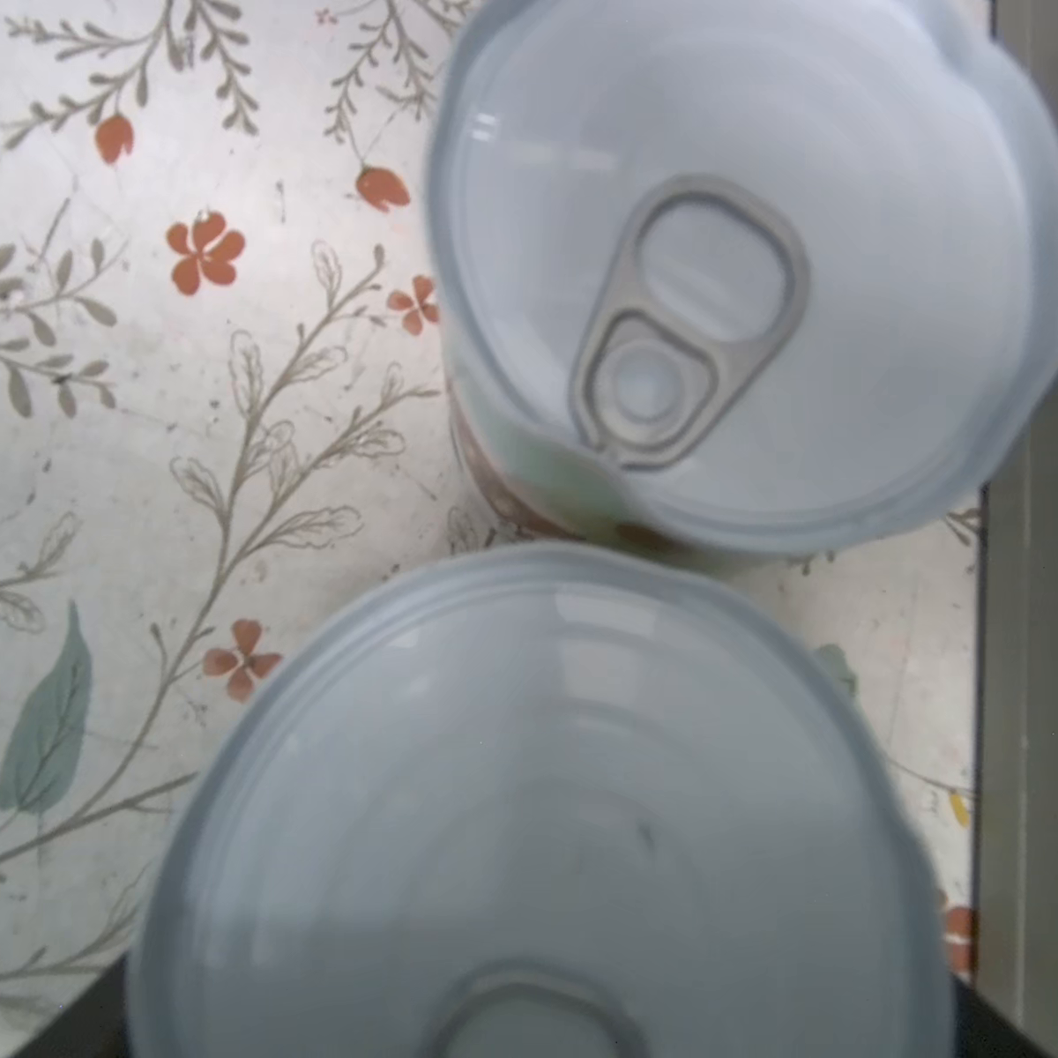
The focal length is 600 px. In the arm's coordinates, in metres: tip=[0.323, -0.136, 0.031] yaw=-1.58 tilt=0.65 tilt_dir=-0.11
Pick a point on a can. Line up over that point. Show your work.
Can: at (755, 200)
Spot straight below the gripper: (518, 873)
Offset right in the picture: about 0.023 m
Offset up in the picture: about 0.081 m
Picture right, in the arm's axes = (cos(yaw), sin(yaw)) = (cos(-1.58), sin(-1.58)) = (-0.009, -1.000)
Picture up, in the arm's axes = (-sin(yaw), cos(yaw)) = (1.000, -0.009)
Move = offset right * picture right + offset up * picture up = 0.023 * (-0.009, -1.000) + 0.081 * (1.000, -0.009) = (0.081, -0.024) m
New position = tip + move = (0.323, -0.136) + (0.081, -0.024) = (0.404, -0.160) m
Distance to move = sqrt(0.081^2 + (-0.024)^2) = 0.084 m
Lined up before the move (within 0.02 m)? 0.084 >= 0.02, so no
